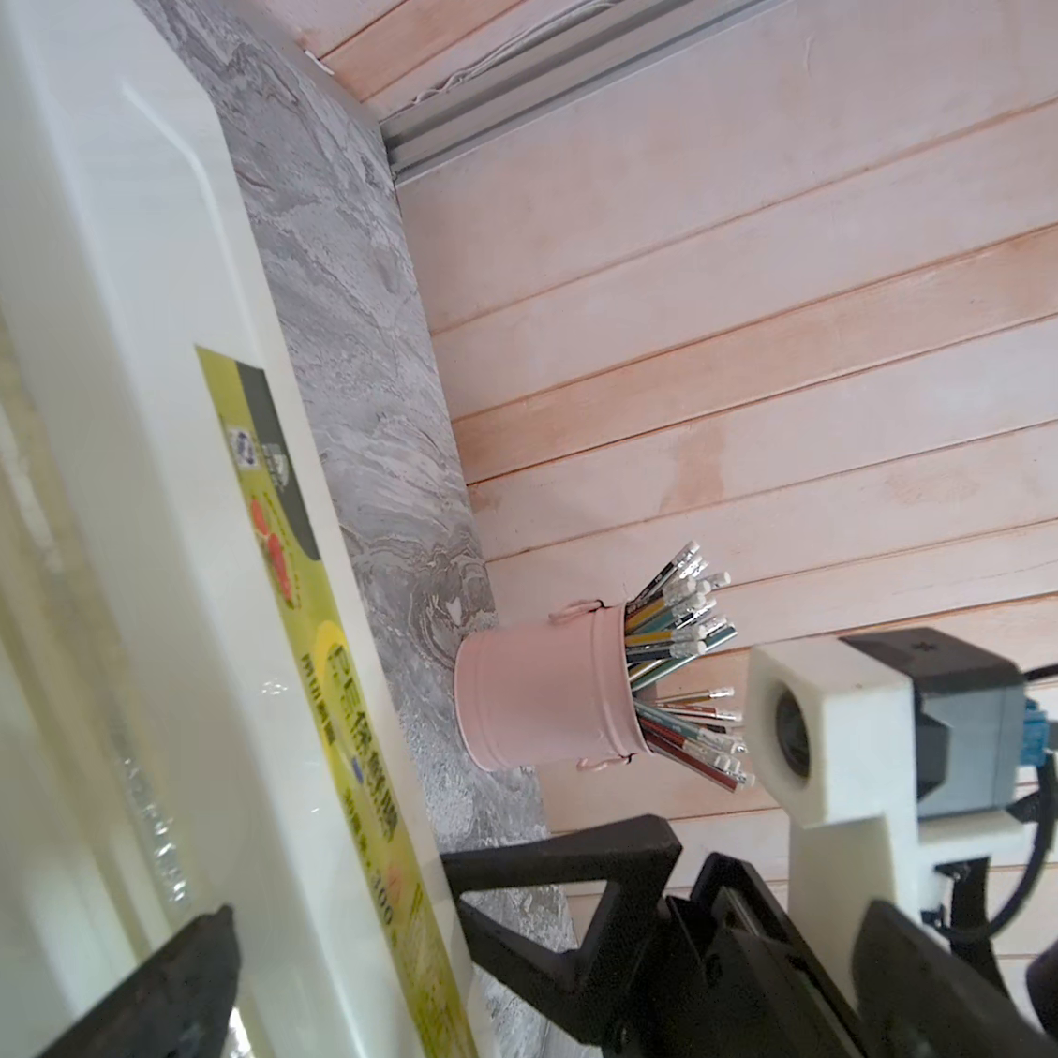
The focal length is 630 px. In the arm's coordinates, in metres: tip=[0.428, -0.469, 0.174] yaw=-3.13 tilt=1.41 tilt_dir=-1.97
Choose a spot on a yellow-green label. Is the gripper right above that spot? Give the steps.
Yellow-green label: at (236, 384)
Going straight down, the gripper lands at: (321, 953)
Error right in the image ≈ -0.051 m
Error up in the image ≈ 0.086 m
Image right, in the arm's axes = (cos(yaw), sin(yaw)) = (cos(-3.13), sin(-3.13)) = (-1.000, -0.012)
Image up, in the arm's axes = (-sin(yaw), cos(yaw)) = (0.012, -1.000)
Move = error right × image right + error up × image up = -0.051 × (-1.000, -0.012) + 0.086 × (0.012, -1.000) = (0.052, -0.085) m
Target = tip + move = (0.428, -0.469) + (0.052, -0.085) = (0.480, -0.554) m
Length of the move = √(0.052² + (-0.085)²) = 0.100 m
Lined up (within 0.02 m)? 0.100 ≥ 0.02, so no
